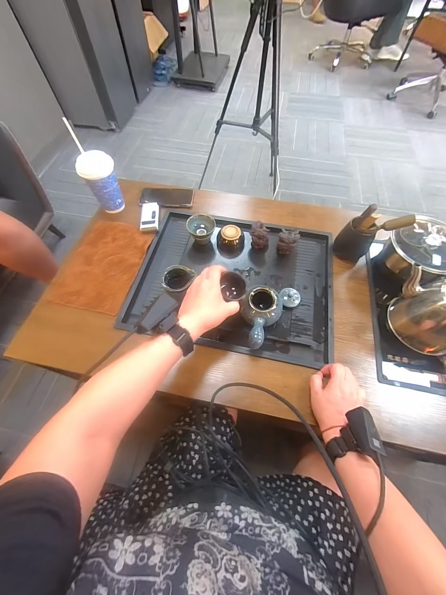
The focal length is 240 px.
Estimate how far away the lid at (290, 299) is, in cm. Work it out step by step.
Edge pixels: (279, 296), (300, 296)
Physical size ≈ 5.0 cm
Apparent size = 300 - 279 = 21 px
Depth = focal length * physical size / apparent size = 240 * 5.0 / 21 = 57.1 cm
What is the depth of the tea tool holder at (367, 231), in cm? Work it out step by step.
Edge pixels: (344, 261), (413, 214)
Physical size ≈ 19.7 cm
Apparent size = sqrt((413 - 344)^2 + (261 - 214)^2) = 83 px
Depth = focal length * physical size / apparent size = 240 * 19.7 / 83 = 57.0 cm
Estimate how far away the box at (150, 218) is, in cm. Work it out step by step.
Edge pixels: (150, 202), (148, 231)
Physical size ≈ 8.1 cm
Apparent size = sqrt((150 - 148)^2 + (231 - 202)^2) = 29 px
Depth = focal length * physical size / apparent size = 240 * 8.1 / 29 = 67.0 cm
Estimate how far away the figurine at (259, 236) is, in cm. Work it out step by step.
Edge pixels: (258, 221), (260, 250)
Physical size ≈ 7.7 cm
Apparent size = sqrt((260 - 258)^2 + (250 - 221)^2) = 29 px
Depth = focal length * physical size / apparent size = 240 * 7.7 / 29 = 63.7 cm
